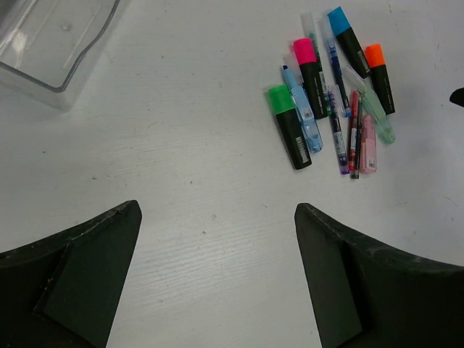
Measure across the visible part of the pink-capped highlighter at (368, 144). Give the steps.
Real size ≈ 8.5 cm
Edges: (368, 114), (368, 173)
Size in pixels = 173 − 114 = 59 px
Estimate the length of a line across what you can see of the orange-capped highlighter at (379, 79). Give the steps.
Real size ≈ 10.3 cm
Edges: (372, 45), (388, 114)
Size in pixels = √((388 − 372)² + (114 − 45)²) = 71 px
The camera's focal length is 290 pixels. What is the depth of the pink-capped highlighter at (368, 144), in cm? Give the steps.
Depth = focal length × real size ÷ size in pixels = 290 × 8.5 ÷ 59 = 41.8 cm
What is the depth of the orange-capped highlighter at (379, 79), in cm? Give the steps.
Depth = focal length × real size ÷ size in pixels = 290 × 10.3 ÷ 71 = 42.1 cm
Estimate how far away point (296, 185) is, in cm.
35.7
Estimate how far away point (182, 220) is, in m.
0.297
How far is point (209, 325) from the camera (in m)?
0.298
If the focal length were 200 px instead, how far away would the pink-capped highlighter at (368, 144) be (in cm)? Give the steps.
Depth = focal length × real size ÷ size in pixels = 200 × 8.5 ÷ 59 = 28.8 cm
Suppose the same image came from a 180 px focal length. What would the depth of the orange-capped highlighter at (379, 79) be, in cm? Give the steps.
Depth = focal length × real size ÷ size in pixels = 180 × 10.3 ÷ 71 = 26.1 cm
